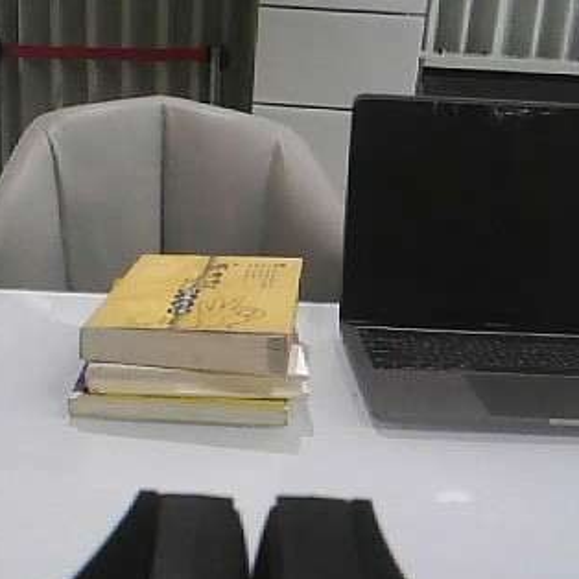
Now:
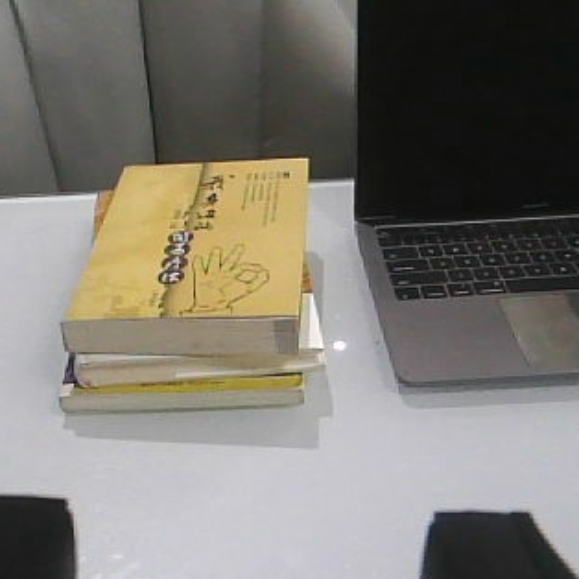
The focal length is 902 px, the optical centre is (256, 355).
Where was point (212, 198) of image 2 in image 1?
[218, 273]
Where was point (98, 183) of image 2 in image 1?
hidden
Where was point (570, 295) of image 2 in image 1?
[527, 377]
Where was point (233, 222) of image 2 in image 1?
[235, 286]
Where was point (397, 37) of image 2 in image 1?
[382, 167]
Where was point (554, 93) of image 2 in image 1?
[511, 226]
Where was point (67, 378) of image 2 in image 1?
[77, 388]
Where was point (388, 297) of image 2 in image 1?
[366, 367]
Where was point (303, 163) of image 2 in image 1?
[298, 261]
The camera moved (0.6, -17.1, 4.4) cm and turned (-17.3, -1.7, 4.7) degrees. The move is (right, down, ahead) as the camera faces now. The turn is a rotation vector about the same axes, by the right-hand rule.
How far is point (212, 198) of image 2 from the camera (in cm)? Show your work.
Match in image 1: (218, 273)
Lens distortion: small
Without the rotation = (218, 273) rotated by (17.3, 1.7, -4.7) degrees = (224, -15)
Disparity in y = -15 - 198 = -213 px
Pixels from centre = -15 - 355 = -370 px
Depth = (focal length * move down - pixels from centre * move ahead) / disparity = (902 * (-17.1) - (-370) * 4.4) / (-213) = (-15424.2 - (-1628)) / (-213) = -13796.2 / (-213) = 64.8 cm
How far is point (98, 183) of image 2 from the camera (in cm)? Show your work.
Match in image 1: hidden, so can't triangulate
Estimated depth ≈ 105.6 cm
